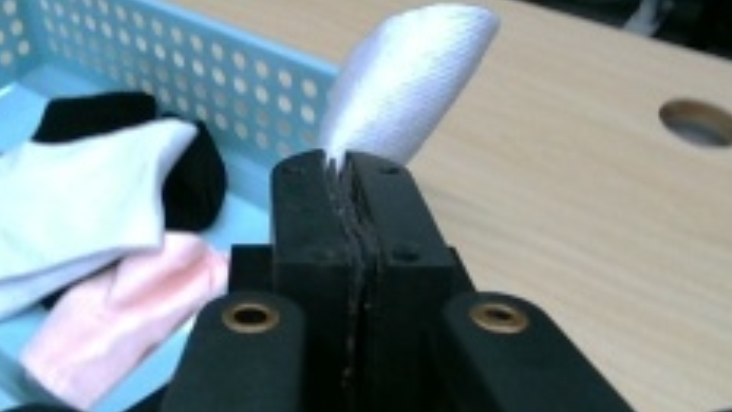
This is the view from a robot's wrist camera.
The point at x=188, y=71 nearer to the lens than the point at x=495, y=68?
Yes.

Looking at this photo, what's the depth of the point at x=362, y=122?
Around 5.2 inches.

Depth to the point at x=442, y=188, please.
Around 15.8 inches.

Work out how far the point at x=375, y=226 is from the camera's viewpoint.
Around 3.4 inches.

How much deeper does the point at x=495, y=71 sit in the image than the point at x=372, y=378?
Around 16.0 inches.

